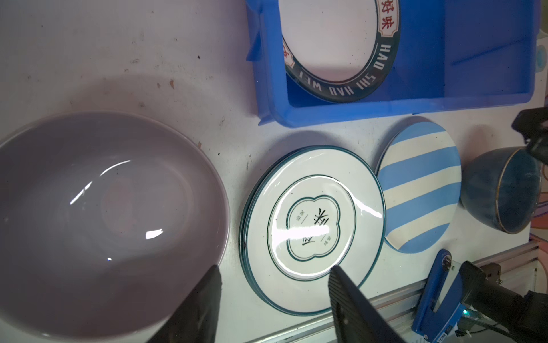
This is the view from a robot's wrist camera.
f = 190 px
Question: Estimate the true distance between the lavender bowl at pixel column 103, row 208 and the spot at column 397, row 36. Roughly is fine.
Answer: Approximately 39 centimetres.

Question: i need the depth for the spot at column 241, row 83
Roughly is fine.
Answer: Approximately 22 centimetres.

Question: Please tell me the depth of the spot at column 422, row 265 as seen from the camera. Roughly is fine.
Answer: Approximately 36 centimetres.

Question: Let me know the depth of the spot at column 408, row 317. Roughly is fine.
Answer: Approximately 35 centimetres.

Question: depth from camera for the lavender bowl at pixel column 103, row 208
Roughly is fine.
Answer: Approximately 18 centimetres.

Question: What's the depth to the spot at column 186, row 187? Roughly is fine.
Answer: Approximately 21 centimetres.

